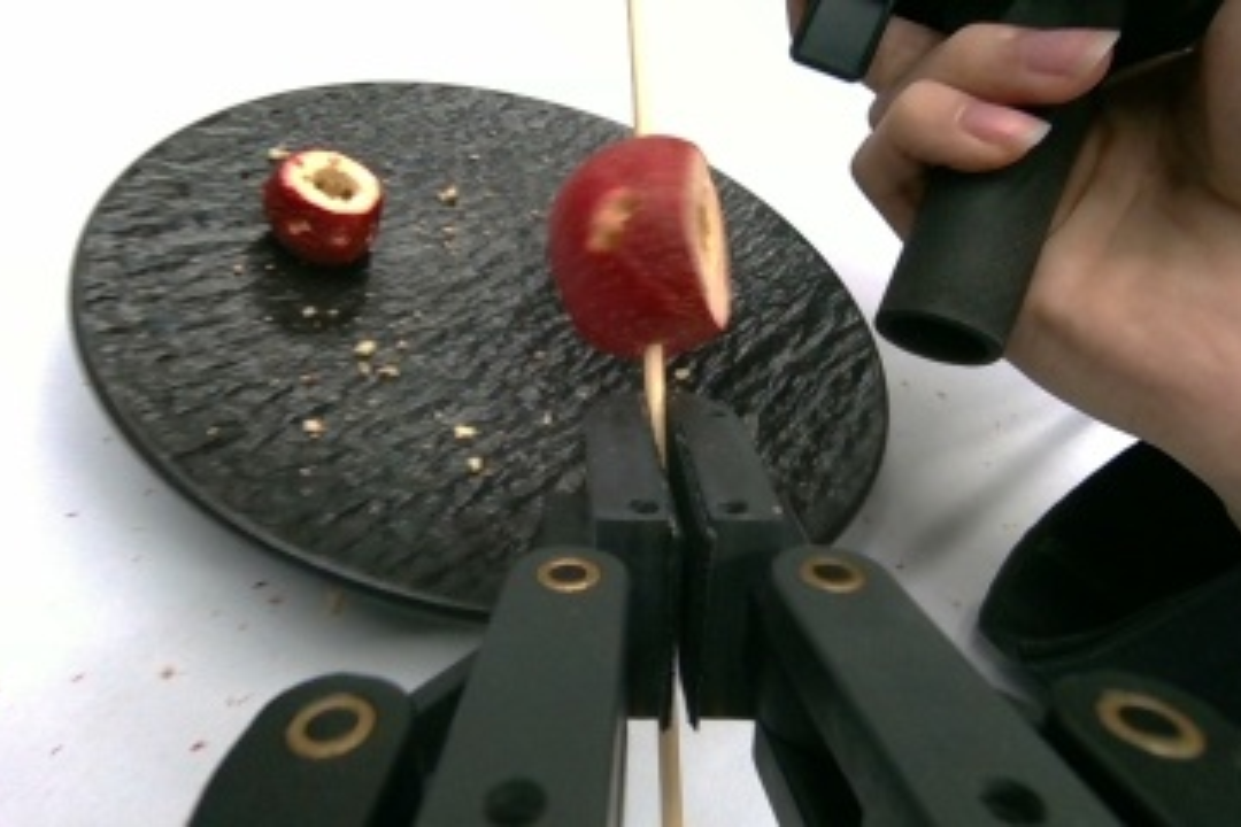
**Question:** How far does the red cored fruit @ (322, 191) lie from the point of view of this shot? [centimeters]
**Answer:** around 20.2 centimeters

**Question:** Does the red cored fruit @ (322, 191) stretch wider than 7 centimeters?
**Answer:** no

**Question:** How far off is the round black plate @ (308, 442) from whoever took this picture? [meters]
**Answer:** around 0.156 meters

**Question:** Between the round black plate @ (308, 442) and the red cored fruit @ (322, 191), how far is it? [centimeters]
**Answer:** around 8.2 centimeters

